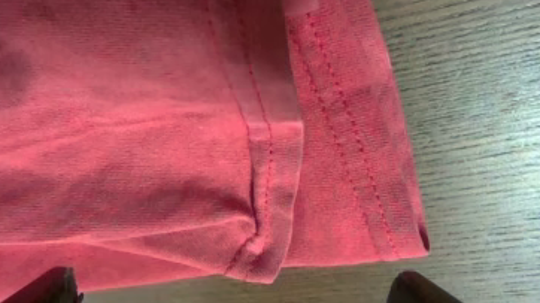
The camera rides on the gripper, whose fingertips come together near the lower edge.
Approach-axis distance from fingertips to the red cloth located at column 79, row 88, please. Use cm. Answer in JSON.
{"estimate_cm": 4.1}
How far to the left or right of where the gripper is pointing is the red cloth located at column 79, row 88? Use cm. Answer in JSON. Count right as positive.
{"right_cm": -3.8}
